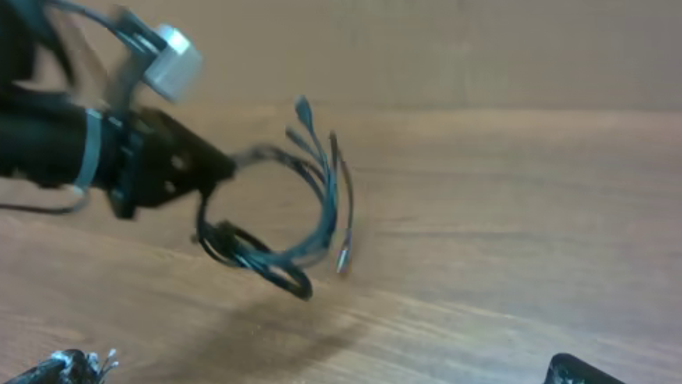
What is the distance between the camera and the spot at pixel column 582, row 134? Answer: Approximately 659mm.
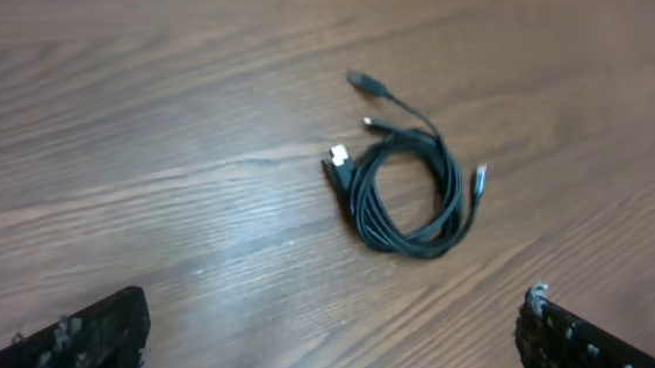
What is the distance between the camera and the pale plug @ column 337, row 154? Answer: Approximately 349mm.
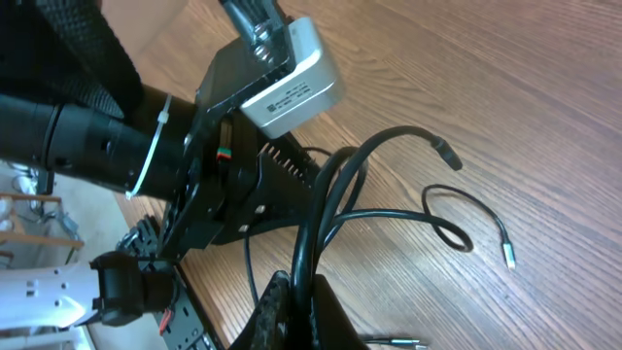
What is the distance between the camera and the spot at pixel column 405, row 121? Answer: Approximately 478mm.
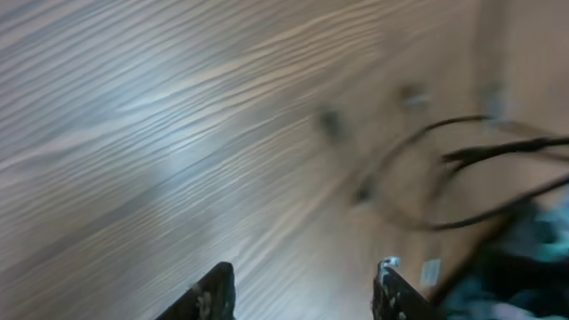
What is the distance between the camera and the spot at pixel column 103, row 45? Answer: Approximately 312mm.
